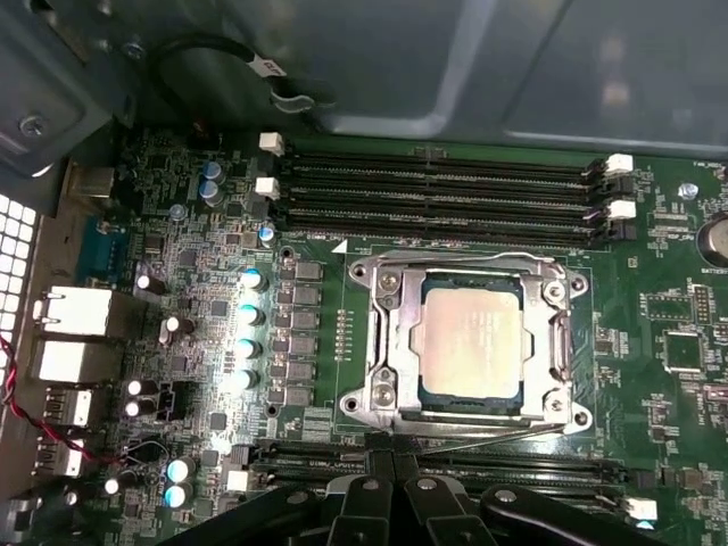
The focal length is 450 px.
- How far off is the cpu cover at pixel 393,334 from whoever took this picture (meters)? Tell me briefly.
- The distance from the camera to the cpu cover at pixel 393,334 is 0.184 meters.
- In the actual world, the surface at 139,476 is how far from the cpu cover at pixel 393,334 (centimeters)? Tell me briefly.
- Straight-line distance, the surface at 139,476 to the cpu cover at pixel 393,334: 11.6 centimeters.
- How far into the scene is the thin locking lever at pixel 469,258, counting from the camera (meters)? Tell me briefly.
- The thin locking lever at pixel 469,258 is at a depth of 0.190 meters.
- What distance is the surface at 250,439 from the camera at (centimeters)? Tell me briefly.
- The range from the camera to the surface at 250,439 is 18.2 centimeters.
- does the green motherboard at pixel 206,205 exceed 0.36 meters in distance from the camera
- No
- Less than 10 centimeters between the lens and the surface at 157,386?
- No
